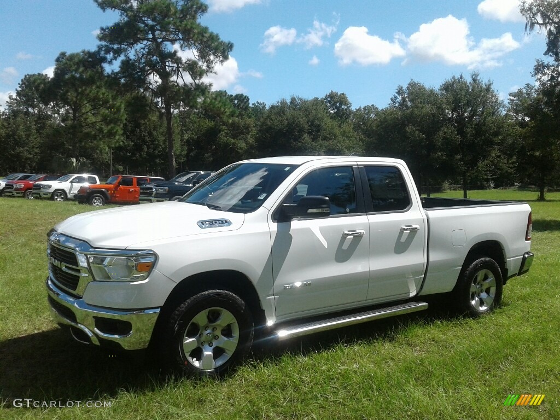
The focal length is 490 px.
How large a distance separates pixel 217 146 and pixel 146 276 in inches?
2480

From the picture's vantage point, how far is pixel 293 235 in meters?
4.33

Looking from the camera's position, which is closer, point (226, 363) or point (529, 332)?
point (226, 363)

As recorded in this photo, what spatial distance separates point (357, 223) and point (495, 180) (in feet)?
134

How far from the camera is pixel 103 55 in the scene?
99.8 ft

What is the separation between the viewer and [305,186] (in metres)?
4.70

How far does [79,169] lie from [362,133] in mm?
26019

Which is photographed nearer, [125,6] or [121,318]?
[121,318]

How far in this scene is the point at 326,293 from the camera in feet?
14.9

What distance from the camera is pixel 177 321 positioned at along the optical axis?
12.2 ft

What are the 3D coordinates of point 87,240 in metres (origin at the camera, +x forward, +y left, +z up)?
(3.75, 1.49, -0.24)

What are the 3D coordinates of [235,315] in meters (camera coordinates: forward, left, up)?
(4.01, 0.36, -0.87)

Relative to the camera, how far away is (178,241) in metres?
3.76

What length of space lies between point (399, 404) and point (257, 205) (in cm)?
201

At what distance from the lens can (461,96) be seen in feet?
102

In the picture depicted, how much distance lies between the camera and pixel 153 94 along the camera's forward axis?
103 ft

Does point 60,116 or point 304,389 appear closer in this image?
point 304,389

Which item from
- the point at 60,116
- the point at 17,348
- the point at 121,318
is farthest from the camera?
the point at 60,116

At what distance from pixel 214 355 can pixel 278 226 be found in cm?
122

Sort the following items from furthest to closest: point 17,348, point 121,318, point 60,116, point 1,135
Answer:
point 1,135 → point 60,116 → point 17,348 → point 121,318

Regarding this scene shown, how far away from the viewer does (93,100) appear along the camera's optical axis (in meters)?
33.7

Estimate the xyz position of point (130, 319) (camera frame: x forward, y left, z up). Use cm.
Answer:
(357, 110, -80)

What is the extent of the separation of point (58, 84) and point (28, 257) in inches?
1081
